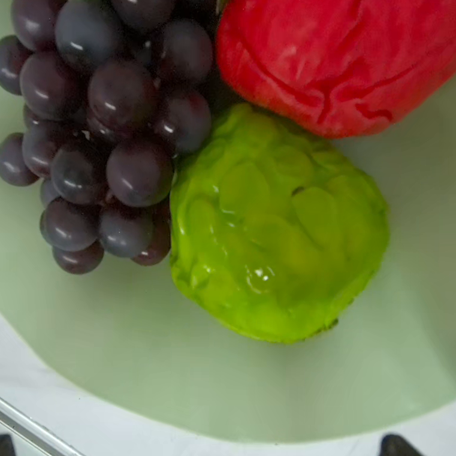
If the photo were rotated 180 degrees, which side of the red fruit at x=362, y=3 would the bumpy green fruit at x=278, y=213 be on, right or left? Right.
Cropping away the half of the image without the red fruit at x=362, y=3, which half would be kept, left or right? Right.
